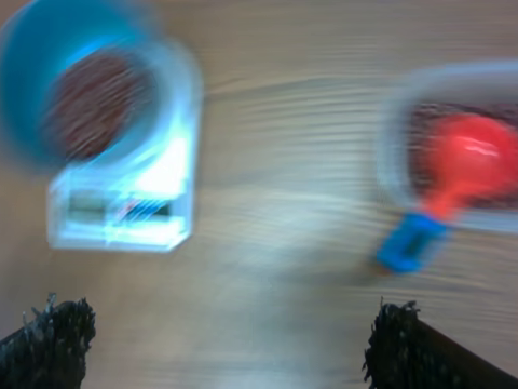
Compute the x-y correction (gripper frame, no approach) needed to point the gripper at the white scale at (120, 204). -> Left 12 cm, down 10 cm
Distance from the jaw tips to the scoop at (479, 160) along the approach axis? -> About 20 cm
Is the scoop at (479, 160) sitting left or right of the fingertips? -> Right
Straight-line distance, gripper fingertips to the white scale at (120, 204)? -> About 30 cm
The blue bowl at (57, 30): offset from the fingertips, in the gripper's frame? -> Left 18 cm, up 7 cm, forward 31 cm
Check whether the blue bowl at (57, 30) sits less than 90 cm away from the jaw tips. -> Yes
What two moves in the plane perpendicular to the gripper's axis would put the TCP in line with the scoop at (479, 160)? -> Right 20 cm, down 2 cm
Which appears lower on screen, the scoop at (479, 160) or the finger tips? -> The finger tips
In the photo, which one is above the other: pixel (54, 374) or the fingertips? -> The fingertips
